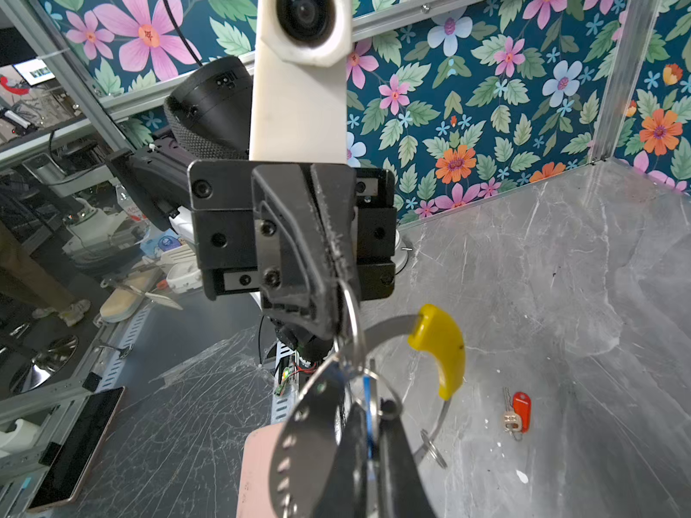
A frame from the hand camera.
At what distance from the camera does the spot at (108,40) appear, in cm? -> 49.6 centimeters
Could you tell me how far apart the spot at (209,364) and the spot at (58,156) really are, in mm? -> 520 millimeters
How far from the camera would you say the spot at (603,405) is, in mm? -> 342 millimeters
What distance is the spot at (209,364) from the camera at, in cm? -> 57.9 centimeters
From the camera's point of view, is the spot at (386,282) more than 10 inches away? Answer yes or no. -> no
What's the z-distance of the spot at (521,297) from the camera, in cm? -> 47.4 centimeters
